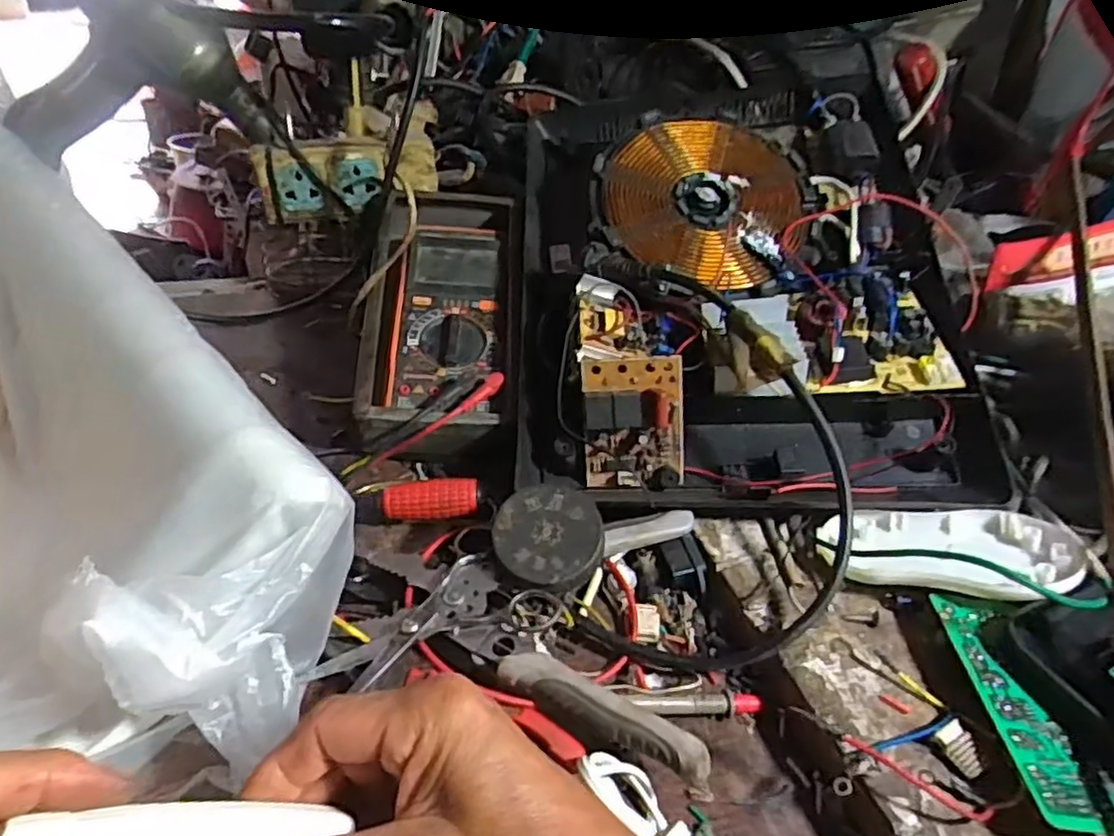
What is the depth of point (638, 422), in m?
0.396
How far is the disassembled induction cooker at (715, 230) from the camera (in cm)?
47.3
